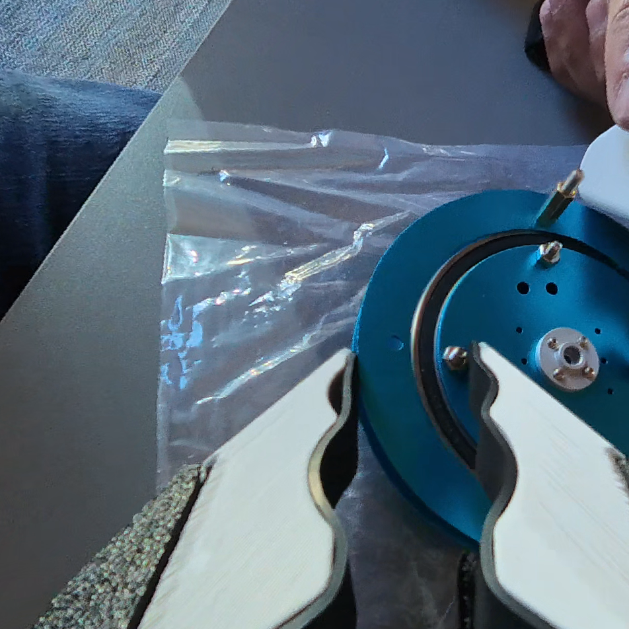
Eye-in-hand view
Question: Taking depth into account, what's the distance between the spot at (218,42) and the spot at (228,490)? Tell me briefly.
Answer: 188 mm or so.

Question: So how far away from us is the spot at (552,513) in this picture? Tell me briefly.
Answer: About 73 mm from the camera.

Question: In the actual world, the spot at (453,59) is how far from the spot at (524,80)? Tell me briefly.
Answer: Roughly 32 mm.

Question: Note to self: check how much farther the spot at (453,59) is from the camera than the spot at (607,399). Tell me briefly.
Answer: Approximately 92 mm.

